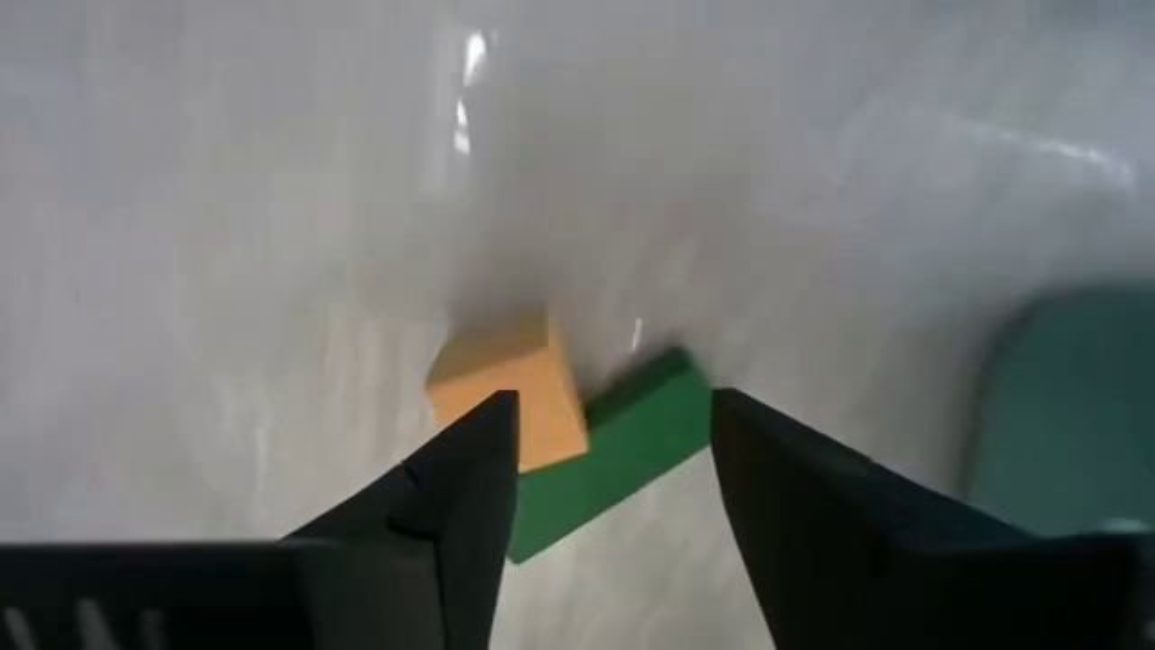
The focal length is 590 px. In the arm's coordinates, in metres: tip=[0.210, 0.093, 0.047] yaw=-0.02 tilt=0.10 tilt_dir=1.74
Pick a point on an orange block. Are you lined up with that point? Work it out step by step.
Orange block: at (508, 358)
Where the gripper would land: (616, 334)
Error right in the picture ≈ -0.026 m
Error up in the picture ≈ 0.003 m
Picture right, in the arm's axes = (cos(yaw), sin(yaw)) = (cos(-0.02), sin(-0.02)) = (1.000, -0.020)
Picture up, in the arm's axes = (-sin(yaw), cos(yaw)) = (0.020, 1.000)
Move = error right × picture right + error up × picture up = -0.026 × (1.000, -0.020) + 0.003 × (0.020, 1.000) = (-0.026, 0.004) m
New position = tip + move = (0.210, 0.093) + (-0.026, 0.004) = (0.184, 0.097) m
Length of the move = √((-0.026)² + 0.004²) = 0.026 m
Lined up (within 0.02 m)? 0.026 ≥ 0.02, so no
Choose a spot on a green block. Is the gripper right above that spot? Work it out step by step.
Green block: at (646, 417)
Where the gripper would land: (616, 334)
Error right in the picture ≈ 0.007 m
Error up in the picture ≈ -0.019 m
Picture right, in the arm's axes = (cos(yaw), sin(yaw)) = (cos(-0.02), sin(-0.02)) = (1.000, -0.020)
Picture up, in the arm's axes = (-sin(yaw), cos(yaw)) = (0.020, 1.000)
Move = error right × picture right + error up × picture up = 0.007 × (1.000, -0.020) + (-0.019) × (0.020, 1.000) = (0.007, -0.019) m
New position = tip + move = (0.210, 0.093) + (0.007, -0.019) = (0.217, 0.074) m
Length of the move = √(0.007² + (-0.019)²) = 0.02025 m
Lined up (within 0.02 m)? 0.02025 ≥ 0.02, so no
